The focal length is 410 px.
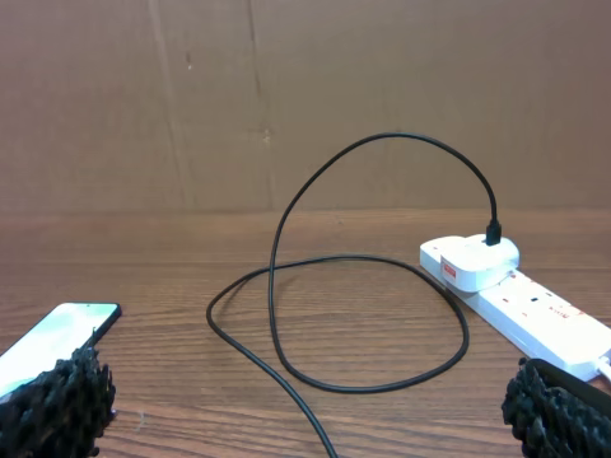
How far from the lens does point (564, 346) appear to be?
0.31m

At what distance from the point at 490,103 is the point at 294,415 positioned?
1.520 feet

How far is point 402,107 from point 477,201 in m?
0.18

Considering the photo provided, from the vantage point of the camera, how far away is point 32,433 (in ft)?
0.23

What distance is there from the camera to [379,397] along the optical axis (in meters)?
0.31

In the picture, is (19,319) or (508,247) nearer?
(508,247)

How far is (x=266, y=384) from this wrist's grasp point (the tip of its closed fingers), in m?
0.26

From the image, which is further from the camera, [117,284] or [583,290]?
[117,284]

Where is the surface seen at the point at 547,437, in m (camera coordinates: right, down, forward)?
(0.050, 0.043, 0.083)

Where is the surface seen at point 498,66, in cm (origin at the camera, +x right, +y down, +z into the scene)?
(25.0, -21.0, 52.3)

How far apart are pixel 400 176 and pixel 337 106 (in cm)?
13.6

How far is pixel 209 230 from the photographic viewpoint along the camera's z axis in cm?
61.2

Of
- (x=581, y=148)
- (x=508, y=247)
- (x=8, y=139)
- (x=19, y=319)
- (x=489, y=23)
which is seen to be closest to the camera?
(x=508, y=247)

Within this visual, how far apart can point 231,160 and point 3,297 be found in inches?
13.30

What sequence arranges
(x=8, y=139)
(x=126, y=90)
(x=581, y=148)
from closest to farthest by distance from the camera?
(x=581, y=148) < (x=126, y=90) < (x=8, y=139)

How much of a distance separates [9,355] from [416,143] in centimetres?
52.9

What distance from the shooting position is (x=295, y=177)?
63.3cm

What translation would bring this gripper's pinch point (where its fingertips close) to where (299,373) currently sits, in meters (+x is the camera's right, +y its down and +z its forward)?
(-0.008, 0.085, 0.246)

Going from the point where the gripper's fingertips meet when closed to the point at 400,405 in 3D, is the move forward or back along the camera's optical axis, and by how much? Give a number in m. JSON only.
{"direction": "forward", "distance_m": 0.210}

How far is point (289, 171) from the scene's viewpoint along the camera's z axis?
2.068 feet

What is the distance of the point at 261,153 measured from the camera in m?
0.63

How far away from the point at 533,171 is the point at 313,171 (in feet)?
1.03

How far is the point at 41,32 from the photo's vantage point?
2.004 ft

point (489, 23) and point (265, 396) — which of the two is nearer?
point (265, 396)

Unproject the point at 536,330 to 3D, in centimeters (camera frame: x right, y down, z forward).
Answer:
(18.7, 8.2, 32.6)

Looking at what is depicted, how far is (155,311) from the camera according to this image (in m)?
0.44

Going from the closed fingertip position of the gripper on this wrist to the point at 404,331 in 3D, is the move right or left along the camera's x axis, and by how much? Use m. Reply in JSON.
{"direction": "right", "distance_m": 0.088}
